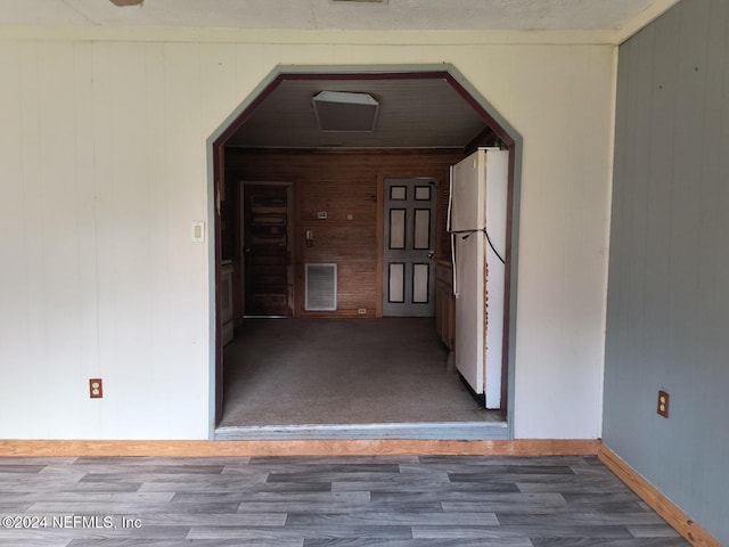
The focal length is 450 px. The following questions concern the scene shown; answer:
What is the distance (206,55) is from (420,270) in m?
4.57

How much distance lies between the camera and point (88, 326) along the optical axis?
105 inches

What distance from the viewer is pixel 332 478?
8.13ft

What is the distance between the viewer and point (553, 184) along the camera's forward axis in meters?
2.67

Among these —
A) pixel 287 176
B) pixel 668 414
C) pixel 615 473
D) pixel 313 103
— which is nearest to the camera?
pixel 668 414

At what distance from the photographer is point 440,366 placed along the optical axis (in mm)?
4082

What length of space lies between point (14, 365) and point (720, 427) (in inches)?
142

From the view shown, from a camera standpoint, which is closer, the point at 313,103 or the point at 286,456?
the point at 286,456

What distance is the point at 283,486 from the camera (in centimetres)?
240

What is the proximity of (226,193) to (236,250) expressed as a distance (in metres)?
0.78

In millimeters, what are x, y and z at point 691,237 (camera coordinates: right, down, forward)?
(1437, -157, 1991)

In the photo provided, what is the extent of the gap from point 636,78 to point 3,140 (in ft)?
11.6

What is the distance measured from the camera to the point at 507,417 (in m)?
2.75

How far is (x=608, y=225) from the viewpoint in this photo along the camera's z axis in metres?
2.66

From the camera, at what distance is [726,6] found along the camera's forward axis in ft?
5.97

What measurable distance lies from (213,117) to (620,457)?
2.99m

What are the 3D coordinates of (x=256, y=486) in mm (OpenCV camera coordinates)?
(-570, 1125, 2402)

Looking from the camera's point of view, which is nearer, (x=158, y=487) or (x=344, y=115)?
(x=158, y=487)

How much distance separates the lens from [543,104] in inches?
104

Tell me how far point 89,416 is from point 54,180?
1400mm

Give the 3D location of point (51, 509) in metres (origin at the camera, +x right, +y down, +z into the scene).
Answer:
(-1.51, 1.14, 2.20)

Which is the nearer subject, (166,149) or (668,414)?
(668,414)

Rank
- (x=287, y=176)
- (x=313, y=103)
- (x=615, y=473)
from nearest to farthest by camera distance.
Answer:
(x=615, y=473) → (x=313, y=103) → (x=287, y=176)
